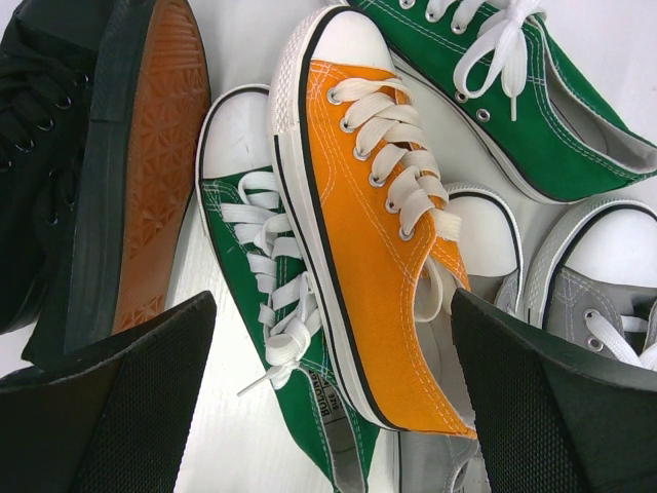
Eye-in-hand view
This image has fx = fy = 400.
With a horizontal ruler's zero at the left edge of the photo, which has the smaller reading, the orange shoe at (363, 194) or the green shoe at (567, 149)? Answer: the orange shoe
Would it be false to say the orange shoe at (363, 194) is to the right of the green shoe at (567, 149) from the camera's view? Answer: yes
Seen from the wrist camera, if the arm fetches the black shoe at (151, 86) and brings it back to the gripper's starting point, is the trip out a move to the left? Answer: yes
